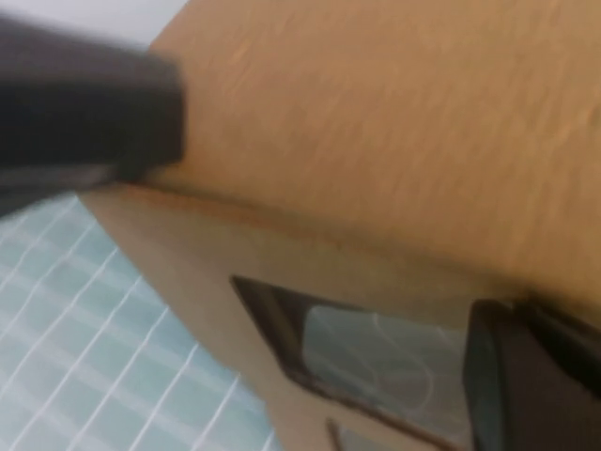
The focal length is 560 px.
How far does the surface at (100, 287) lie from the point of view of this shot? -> 0.537 meters
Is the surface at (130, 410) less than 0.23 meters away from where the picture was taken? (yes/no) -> no
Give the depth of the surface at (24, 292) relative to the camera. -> 0.561 meters
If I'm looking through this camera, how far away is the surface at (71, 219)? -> 0.609 meters
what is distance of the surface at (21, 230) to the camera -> 0.621 meters
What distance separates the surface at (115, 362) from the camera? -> 0.480 meters
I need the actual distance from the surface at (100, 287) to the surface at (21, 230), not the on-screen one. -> 0.151 meters
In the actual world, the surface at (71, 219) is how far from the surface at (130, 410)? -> 0.250 meters
